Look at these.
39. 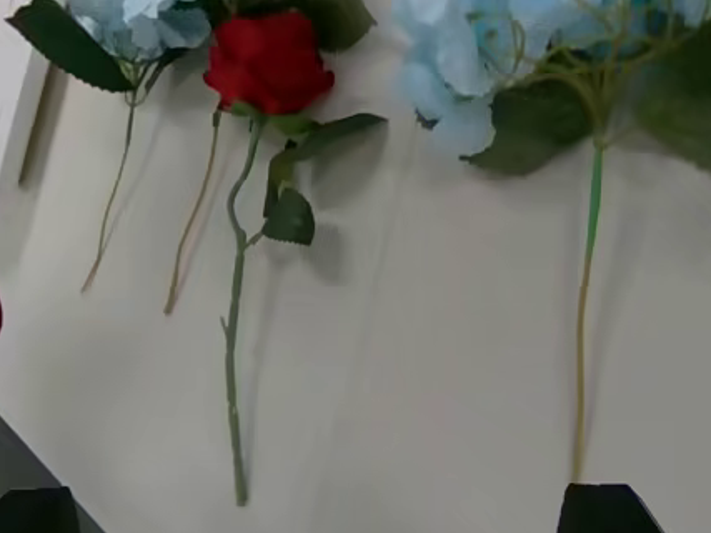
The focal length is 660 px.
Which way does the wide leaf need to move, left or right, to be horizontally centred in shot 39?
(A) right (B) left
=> (A)
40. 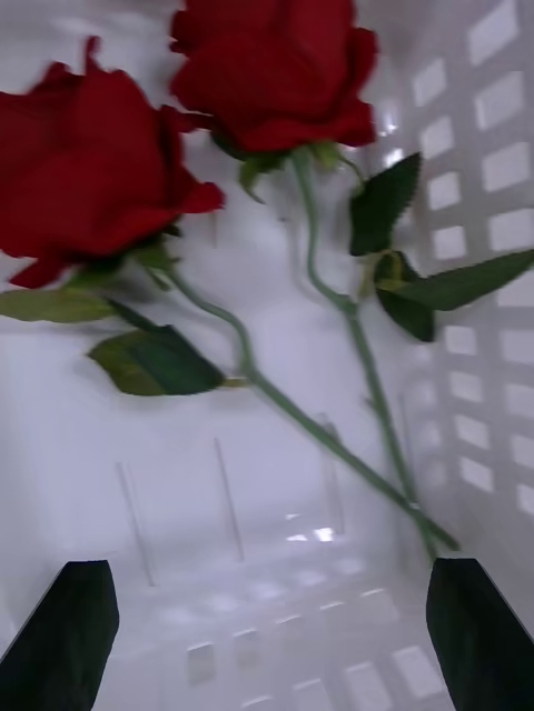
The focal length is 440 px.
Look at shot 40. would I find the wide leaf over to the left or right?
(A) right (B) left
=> (A)
